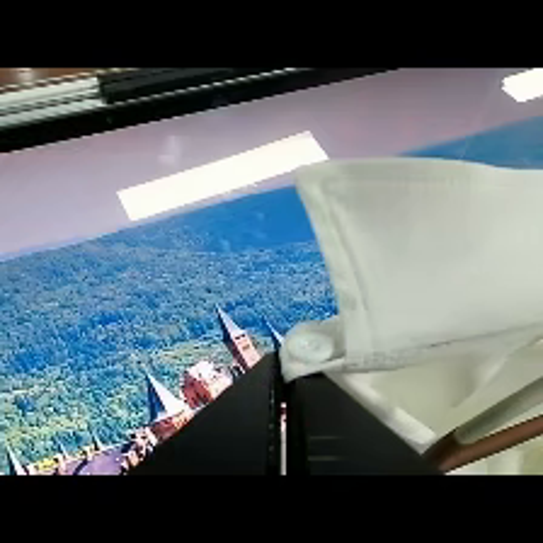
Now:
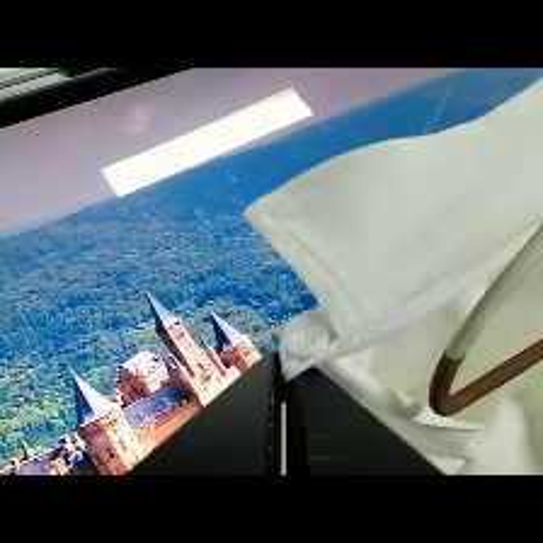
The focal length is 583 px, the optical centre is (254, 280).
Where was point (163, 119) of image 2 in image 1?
[198, 152]
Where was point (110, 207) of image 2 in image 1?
[143, 231]
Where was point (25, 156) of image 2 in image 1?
[63, 175]
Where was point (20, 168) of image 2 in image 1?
[58, 187]
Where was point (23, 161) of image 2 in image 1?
[61, 180]
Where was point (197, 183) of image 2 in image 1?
[229, 215]
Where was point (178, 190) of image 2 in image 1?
[210, 220]
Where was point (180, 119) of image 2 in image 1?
[214, 153]
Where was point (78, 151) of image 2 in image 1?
[115, 175]
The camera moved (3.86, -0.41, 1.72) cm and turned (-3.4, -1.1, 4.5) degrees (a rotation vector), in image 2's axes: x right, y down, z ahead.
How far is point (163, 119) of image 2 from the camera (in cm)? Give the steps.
Same point in image 1: (198, 152)
Lens distortion: small
Corrected for the turn = (198, 152) rotated by (3.4, 1.1, -4.5) degrees = (197, 120)
Shift in x = 197 − 163 = 34 px
Pixels from centre = 197 − 254 = -57 px
Depth = (focal length × move right − pixels from centre × move ahead) ÷ shift = (583 × 3.86 − (-57) × 1.72) ÷ 34 = (2250.38 − (-98.04)) ÷ 34 = 2348.42 ÷ 34 = 69.1 cm
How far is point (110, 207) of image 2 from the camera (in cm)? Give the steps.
Same point in image 1: (143, 231)
Lens distortion: small
Corrected for the turn = (143, 231) rotated by (3.4, 1.1, -4.5) degrees = (149, 205)
Shift in x = 149 − 110 = 39 px
Pixels from centre = 149 − 254 = -105 px
Depth = (focal length × move right − pixels from centre × move ahead) ÷ shift = (583 × 3.86 − (-105) × 1.72) ÷ 39 = (2250.38 − (-180.6)) ÷ 39 = 2430.98 ÷ 39 = 62.3 cm
